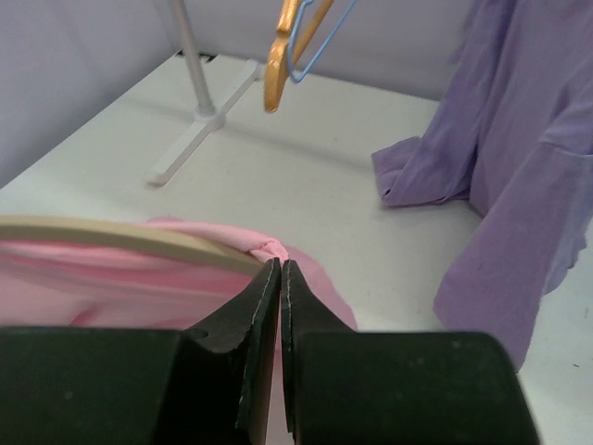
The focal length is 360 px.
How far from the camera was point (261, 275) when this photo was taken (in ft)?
0.412

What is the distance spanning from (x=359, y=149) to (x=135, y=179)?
0.394 m

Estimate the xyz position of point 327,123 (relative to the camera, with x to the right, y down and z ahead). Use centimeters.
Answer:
(5.7, -19.3, 67.1)

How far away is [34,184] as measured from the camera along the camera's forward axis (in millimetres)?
655

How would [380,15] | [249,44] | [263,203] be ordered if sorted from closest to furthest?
[263,203] < [380,15] < [249,44]

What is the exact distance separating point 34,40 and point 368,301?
0.741m

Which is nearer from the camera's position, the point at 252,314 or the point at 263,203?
the point at 252,314

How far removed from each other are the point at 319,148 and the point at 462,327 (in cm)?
40.2

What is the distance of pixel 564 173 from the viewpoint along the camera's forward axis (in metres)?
0.201

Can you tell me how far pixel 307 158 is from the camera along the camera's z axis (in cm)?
62.3

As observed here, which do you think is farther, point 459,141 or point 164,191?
point 164,191

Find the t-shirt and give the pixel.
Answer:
(121,288)

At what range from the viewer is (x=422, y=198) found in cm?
50.7

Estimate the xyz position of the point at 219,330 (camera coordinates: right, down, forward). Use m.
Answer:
(-0.017, 0.022, 0.079)

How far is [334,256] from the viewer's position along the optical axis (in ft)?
1.642

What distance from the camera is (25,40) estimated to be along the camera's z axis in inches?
25.30

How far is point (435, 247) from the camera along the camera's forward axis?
19.33 inches

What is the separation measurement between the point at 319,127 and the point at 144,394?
0.668 meters
